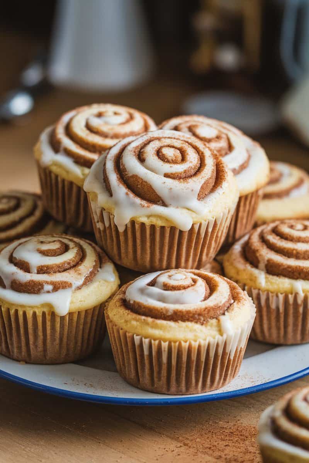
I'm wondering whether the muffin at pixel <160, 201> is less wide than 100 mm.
Yep
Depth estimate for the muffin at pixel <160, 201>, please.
459 mm
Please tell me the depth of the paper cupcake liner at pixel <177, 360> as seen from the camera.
433 mm
